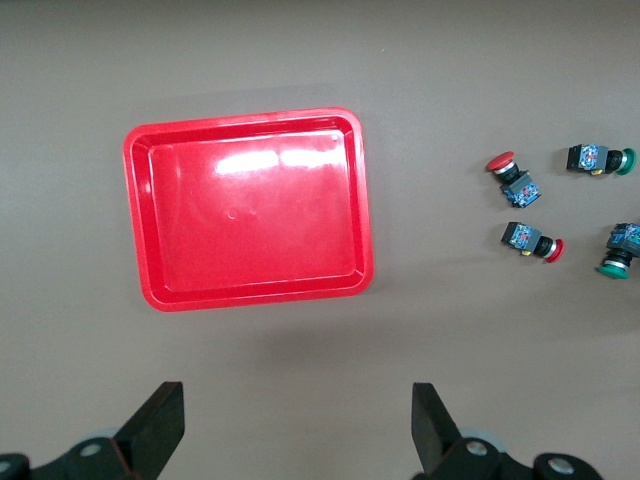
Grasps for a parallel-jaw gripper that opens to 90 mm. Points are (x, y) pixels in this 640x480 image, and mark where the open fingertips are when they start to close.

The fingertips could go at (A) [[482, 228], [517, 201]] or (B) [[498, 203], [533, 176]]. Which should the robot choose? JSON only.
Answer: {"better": "B", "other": "finger_hits_object"}

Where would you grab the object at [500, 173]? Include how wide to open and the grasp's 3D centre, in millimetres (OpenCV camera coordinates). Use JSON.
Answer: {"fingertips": [[493, 192], [526, 168]], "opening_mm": 59, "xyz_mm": [273, -93, 562]}

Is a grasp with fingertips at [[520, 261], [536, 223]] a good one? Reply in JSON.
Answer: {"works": true}

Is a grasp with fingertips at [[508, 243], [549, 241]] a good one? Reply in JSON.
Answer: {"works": false, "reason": "too_narrow"}

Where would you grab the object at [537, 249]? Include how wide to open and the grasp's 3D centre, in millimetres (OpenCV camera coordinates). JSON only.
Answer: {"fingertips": [[521, 261], [537, 224]], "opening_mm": 58, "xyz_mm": [306, -2, 572]}

